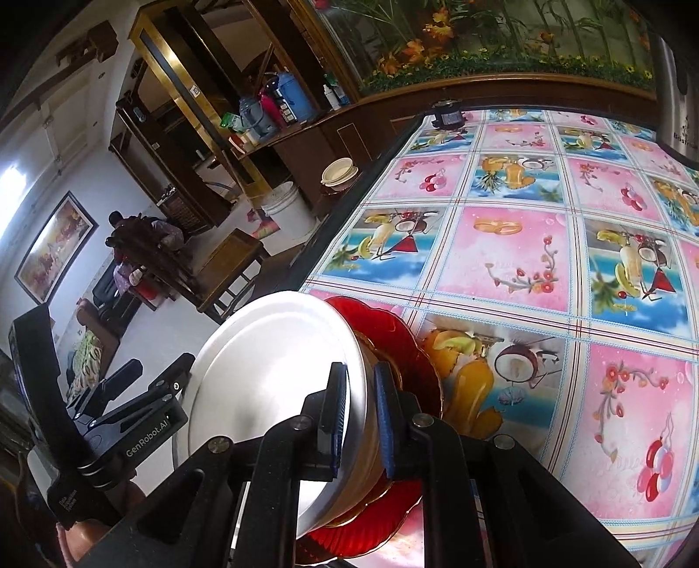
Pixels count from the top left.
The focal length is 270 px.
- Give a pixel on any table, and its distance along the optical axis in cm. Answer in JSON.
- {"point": [524, 245], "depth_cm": 22.3}
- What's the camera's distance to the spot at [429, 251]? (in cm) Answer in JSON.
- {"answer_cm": 27.3}
